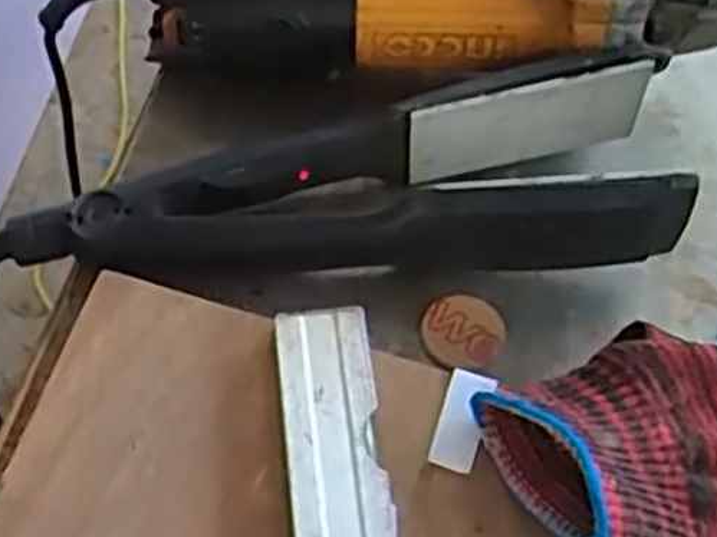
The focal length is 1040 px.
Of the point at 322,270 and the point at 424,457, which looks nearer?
the point at 424,457

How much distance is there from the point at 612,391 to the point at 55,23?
0.311 meters

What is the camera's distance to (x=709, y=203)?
482mm

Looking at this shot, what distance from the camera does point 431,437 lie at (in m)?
0.385

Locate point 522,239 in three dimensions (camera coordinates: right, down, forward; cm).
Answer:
(6.5, -1.2, 42.1)

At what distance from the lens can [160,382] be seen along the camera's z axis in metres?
0.388

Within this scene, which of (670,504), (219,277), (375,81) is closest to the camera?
(670,504)

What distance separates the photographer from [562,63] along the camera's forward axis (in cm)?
43.4

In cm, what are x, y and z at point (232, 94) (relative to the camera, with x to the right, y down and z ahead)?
(-6.0, -8.3, 49.4)

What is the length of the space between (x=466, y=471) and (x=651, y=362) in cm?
7.9

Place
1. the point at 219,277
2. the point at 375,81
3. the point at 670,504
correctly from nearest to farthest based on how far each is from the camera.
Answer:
the point at 670,504 → the point at 219,277 → the point at 375,81

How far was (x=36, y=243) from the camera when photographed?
420 millimetres

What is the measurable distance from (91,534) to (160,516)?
0.025 meters

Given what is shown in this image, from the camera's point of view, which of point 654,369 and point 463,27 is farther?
point 463,27

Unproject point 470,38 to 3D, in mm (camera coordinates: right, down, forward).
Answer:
(48, -100, 460)

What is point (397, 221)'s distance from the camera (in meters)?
0.408

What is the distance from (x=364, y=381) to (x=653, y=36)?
199 millimetres

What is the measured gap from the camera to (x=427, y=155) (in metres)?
0.445

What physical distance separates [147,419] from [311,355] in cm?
6.5

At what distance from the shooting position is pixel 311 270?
431 millimetres

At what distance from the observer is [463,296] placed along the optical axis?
0.437m

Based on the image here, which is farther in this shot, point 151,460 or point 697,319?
point 697,319

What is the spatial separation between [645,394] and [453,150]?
0.424 feet
